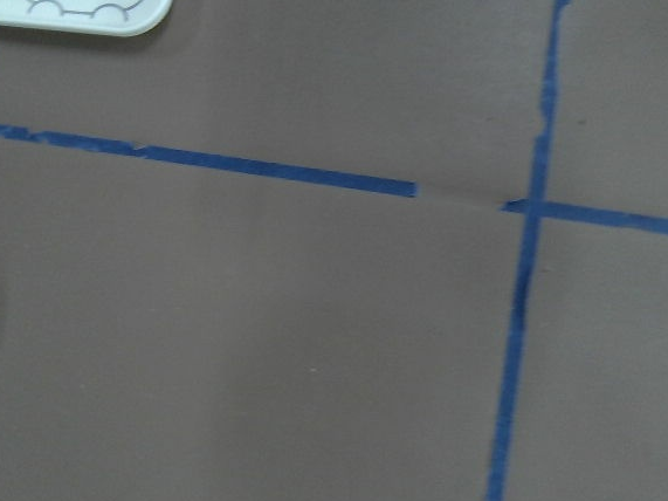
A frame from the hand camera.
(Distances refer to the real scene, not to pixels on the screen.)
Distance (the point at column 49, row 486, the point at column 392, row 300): 26.1 centimeters.
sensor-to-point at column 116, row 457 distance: 35.5 centimeters.
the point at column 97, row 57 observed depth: 38.2 centimeters.
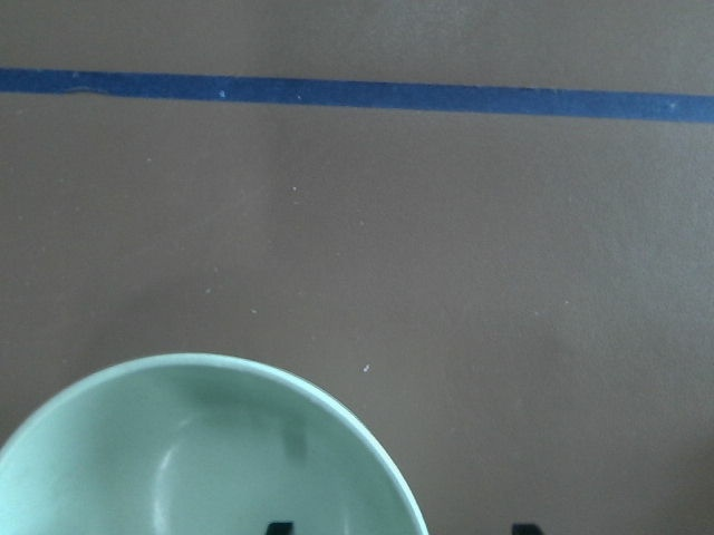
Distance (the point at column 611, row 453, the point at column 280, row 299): 13.3 centimeters.
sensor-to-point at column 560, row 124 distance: 19.0 centimeters.
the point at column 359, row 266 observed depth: 19.4 centimeters.
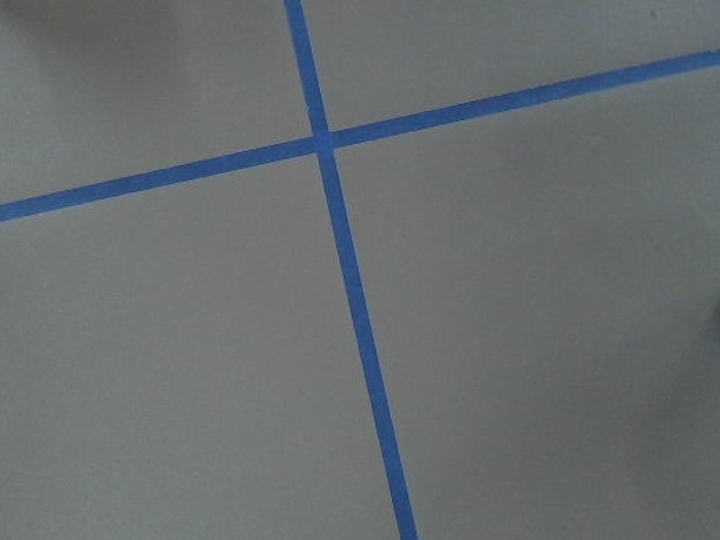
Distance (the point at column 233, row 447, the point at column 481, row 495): 14.7 centimeters.
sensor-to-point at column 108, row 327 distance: 37.2 centimeters.
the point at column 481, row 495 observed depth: 37.5 centimeters.
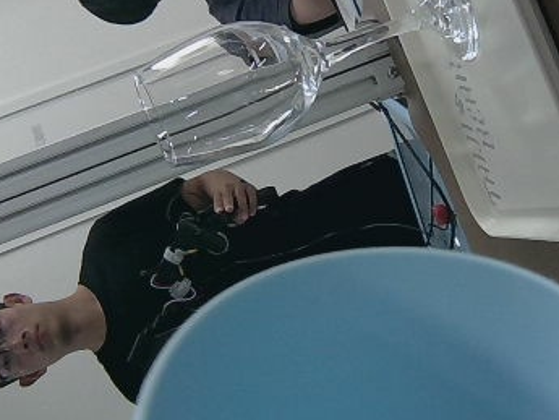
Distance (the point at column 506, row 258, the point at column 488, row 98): 15.7 centimeters.
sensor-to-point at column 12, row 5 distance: 255.4 centimeters.
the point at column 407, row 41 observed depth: 54.9 centimeters.
